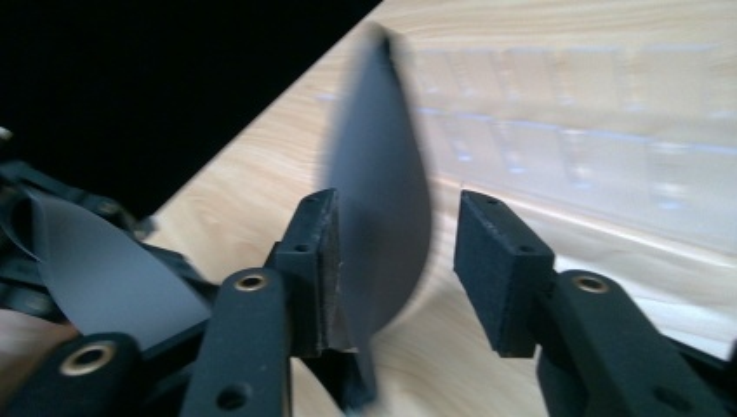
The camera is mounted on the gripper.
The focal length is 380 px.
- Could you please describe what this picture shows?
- A black two-jawed gripper is open near a blurred, curved grey sheet-like piece, with another grey piece at the left and a clear, compartmented plastic item on a light wood-grain surface.
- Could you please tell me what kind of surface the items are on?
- They are on a light-coloured surface with a wood-grain look.
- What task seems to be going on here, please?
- The gripper seems to be handling a thin, flexible grey piece, though the exact goal isn't clear.
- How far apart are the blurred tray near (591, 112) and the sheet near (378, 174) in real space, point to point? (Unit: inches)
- About 7.3 in
